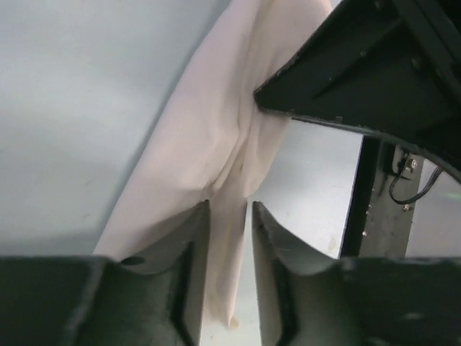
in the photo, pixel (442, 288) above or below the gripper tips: below
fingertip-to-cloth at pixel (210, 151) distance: 0.03 m
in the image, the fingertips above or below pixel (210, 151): below
